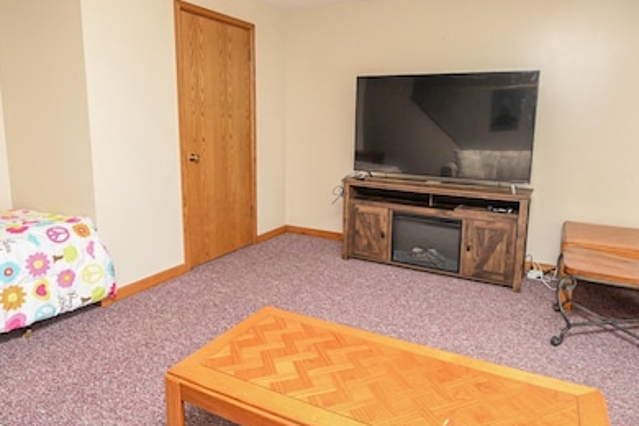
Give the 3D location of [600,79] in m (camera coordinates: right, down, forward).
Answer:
(2.15, -1.02, 3.07)

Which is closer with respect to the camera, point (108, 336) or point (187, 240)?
point (108, 336)

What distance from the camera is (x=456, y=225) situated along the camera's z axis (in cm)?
335

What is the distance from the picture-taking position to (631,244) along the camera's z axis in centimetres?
268

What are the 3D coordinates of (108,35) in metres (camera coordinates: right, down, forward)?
(-1.35, -1.15, 2.70)

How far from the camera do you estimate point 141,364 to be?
7.48 ft

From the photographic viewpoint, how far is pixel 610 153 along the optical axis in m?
3.14

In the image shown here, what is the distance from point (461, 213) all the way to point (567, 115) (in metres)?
1.17

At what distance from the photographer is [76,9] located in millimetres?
2552

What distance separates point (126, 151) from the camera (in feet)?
9.72

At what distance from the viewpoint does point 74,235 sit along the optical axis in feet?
8.98

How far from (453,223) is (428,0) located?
77.1 inches

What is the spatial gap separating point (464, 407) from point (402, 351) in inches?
13.1

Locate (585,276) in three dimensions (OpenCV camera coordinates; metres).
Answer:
(1.50, 0.35, 2.36)

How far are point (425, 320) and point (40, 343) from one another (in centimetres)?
225

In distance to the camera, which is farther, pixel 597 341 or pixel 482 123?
pixel 482 123

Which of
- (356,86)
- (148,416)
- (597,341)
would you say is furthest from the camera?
(356,86)

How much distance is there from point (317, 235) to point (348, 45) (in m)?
1.98

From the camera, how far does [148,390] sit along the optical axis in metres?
2.07

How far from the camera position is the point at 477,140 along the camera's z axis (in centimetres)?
330

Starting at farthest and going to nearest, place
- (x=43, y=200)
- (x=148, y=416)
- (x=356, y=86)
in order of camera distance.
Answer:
(x=356, y=86)
(x=43, y=200)
(x=148, y=416)

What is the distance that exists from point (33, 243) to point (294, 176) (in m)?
2.55
